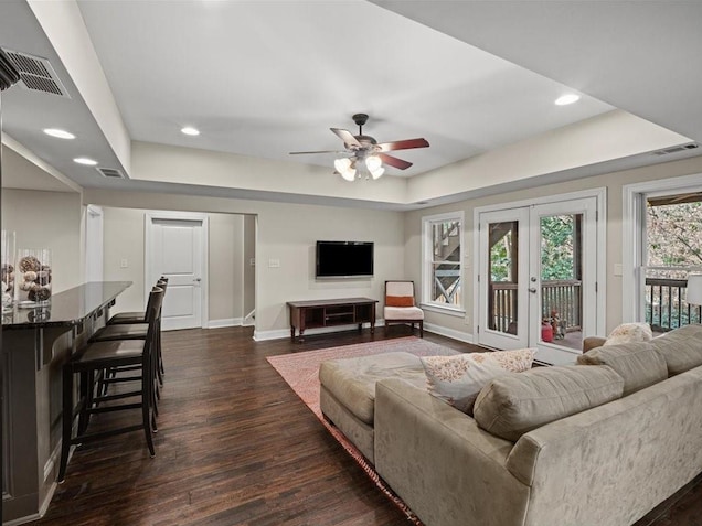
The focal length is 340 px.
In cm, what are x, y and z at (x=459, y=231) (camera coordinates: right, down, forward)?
(175, -51, 547)

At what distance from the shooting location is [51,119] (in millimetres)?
2241

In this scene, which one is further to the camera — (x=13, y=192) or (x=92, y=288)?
(x=13, y=192)

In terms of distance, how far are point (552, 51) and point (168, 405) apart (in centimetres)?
370

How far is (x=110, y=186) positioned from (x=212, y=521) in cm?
415

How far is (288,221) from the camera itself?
5587 mm

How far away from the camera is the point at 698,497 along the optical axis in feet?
6.18

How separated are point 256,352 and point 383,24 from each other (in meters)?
4.05

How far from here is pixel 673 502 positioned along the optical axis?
185 centimetres

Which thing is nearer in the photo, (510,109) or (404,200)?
(510,109)

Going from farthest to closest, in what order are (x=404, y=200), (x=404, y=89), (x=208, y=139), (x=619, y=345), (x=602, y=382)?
(x=404, y=200) > (x=208, y=139) > (x=404, y=89) > (x=619, y=345) > (x=602, y=382)

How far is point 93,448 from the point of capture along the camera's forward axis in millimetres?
2383

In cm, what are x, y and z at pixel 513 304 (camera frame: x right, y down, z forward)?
(222, 57, 464)

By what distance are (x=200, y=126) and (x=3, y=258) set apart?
2.05m

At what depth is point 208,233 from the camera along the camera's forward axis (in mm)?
6241

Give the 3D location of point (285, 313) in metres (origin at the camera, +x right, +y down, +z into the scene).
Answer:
(-1.07, 0.83, 5.58)

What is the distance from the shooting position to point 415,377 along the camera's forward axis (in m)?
2.40

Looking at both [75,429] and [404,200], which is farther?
[404,200]

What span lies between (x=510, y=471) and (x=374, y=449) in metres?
1.01

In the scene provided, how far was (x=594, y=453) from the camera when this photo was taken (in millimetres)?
1279

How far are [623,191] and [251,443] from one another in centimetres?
418

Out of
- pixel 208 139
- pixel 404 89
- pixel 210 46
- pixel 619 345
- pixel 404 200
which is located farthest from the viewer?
pixel 404 200

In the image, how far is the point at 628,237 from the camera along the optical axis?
3430mm
